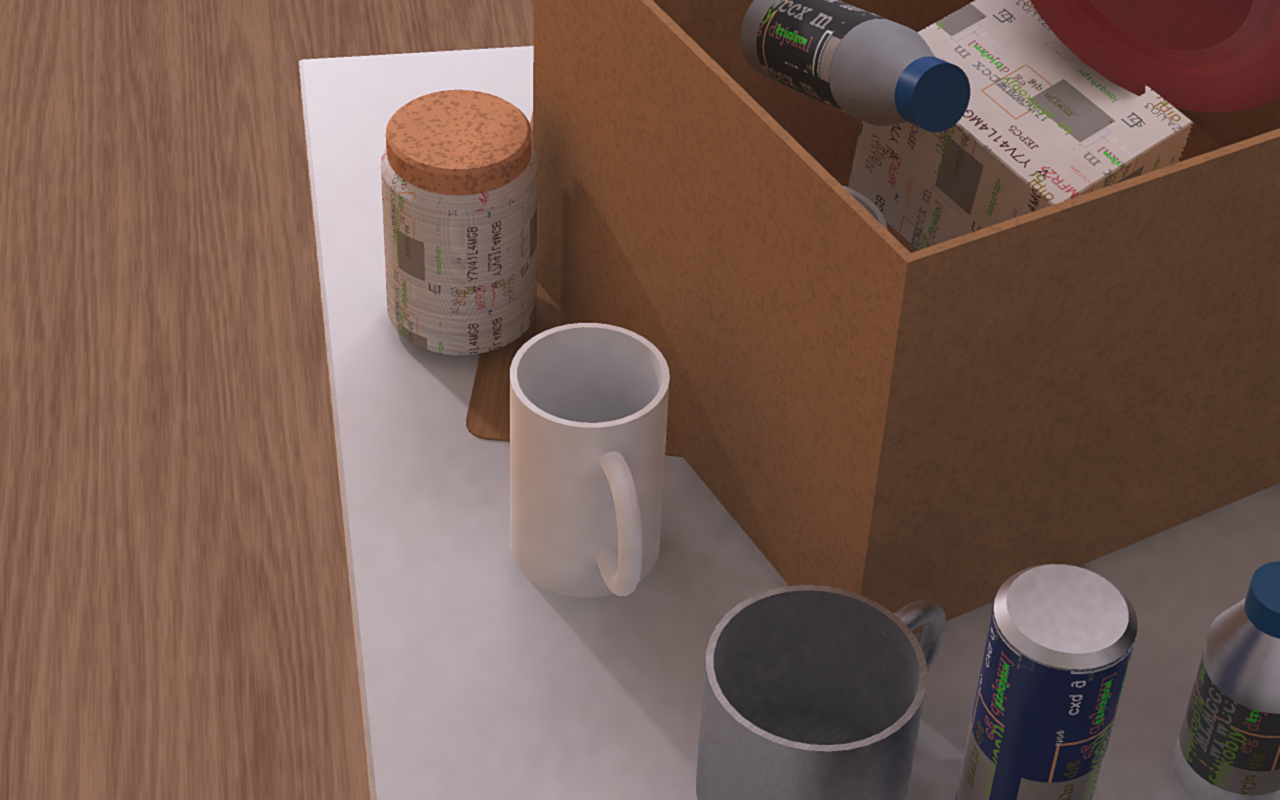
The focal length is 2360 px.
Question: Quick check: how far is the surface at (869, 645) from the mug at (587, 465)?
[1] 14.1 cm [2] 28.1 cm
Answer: 1

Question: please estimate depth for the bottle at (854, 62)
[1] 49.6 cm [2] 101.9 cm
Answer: 2

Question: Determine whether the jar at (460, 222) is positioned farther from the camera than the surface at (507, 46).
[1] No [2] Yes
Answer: 1

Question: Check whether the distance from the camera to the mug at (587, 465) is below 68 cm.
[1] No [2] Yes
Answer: 1

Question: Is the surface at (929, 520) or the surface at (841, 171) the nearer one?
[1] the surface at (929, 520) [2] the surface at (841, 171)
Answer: 1

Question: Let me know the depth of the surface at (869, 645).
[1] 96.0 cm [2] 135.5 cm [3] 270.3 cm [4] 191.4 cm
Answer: 1

